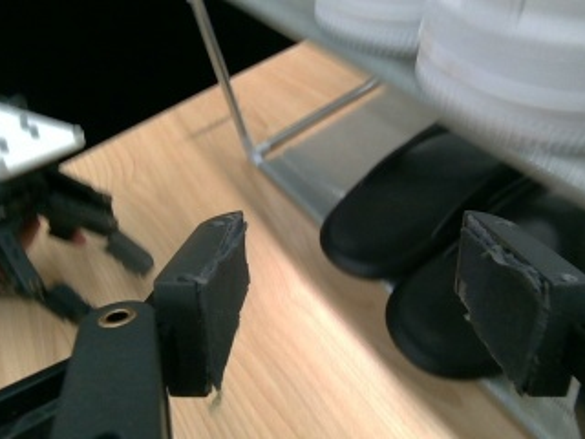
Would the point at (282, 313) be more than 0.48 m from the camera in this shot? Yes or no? no
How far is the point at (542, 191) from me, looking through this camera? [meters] 0.290
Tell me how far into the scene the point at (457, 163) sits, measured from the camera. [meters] 0.329
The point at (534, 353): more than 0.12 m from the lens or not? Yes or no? no
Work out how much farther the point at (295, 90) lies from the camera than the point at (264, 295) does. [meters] 0.166
